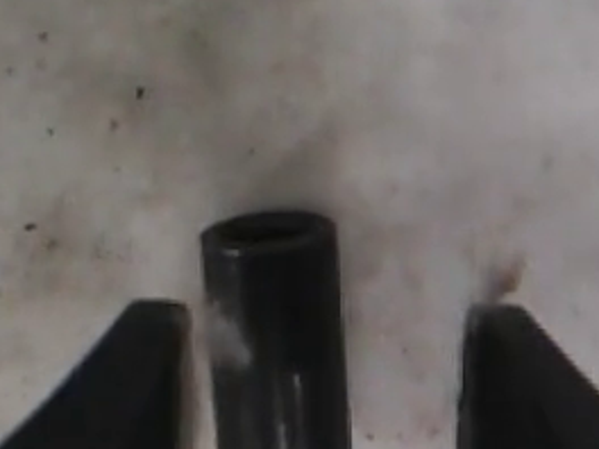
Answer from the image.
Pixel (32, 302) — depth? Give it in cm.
~15.9 cm

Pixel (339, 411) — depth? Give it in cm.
~15.3 cm

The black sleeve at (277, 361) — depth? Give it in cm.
~14.7 cm

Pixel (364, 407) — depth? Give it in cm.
~16.5 cm

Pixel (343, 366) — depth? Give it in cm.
~15.4 cm

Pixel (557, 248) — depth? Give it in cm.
~16.0 cm

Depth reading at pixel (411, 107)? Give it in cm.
~15.4 cm

